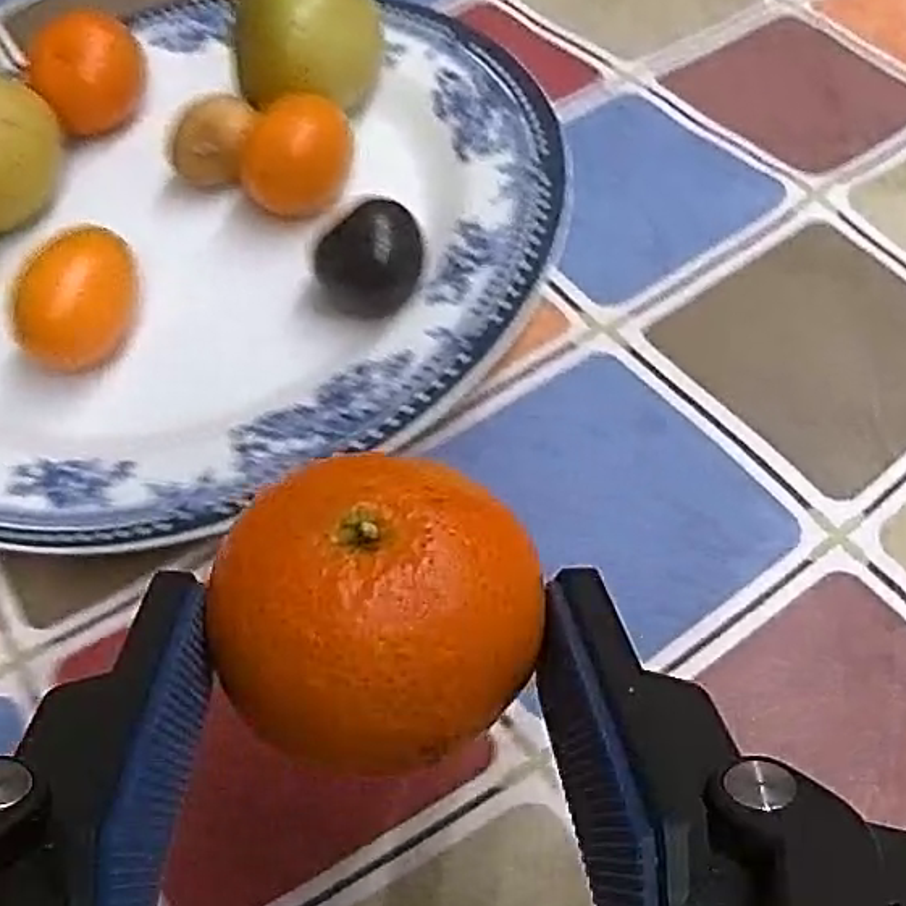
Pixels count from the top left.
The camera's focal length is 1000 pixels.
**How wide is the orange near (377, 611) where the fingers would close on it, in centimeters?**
Around 3.9 cm.

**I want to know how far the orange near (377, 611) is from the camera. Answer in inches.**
Around 4.1 in.

